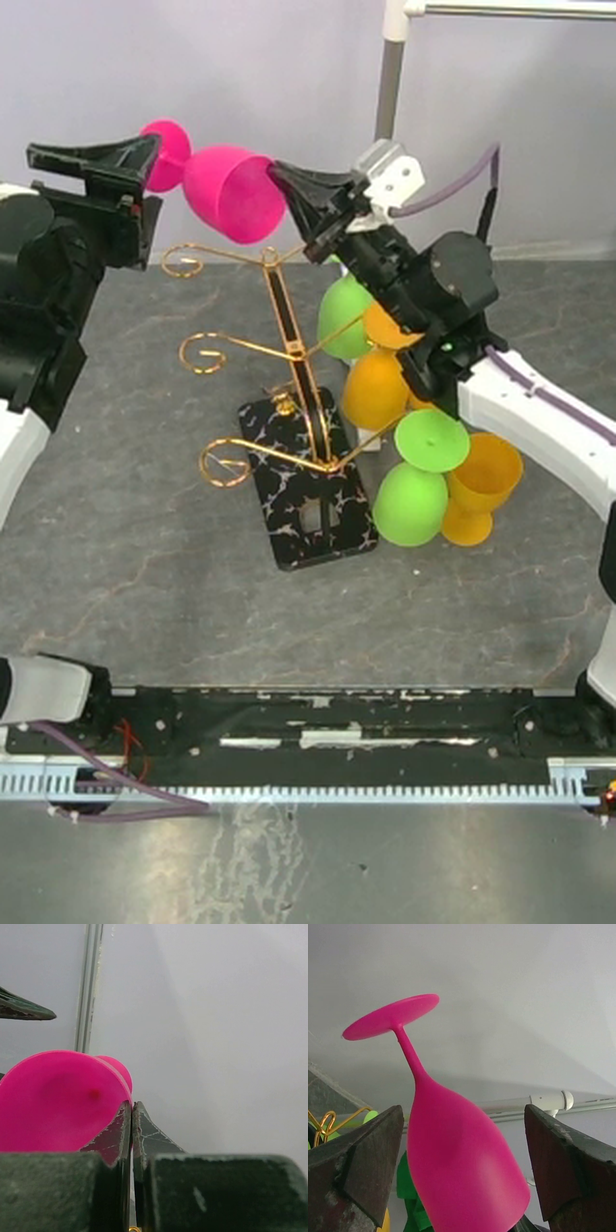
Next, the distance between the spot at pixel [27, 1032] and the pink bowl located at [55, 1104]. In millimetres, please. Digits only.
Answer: 552
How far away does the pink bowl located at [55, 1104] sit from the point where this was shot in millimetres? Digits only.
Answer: 161
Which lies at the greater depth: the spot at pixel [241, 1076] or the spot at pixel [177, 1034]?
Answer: spot at pixel [177, 1034]
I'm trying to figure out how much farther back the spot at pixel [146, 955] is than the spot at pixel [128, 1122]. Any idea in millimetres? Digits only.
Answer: 450
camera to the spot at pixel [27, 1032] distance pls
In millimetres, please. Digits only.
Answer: 626
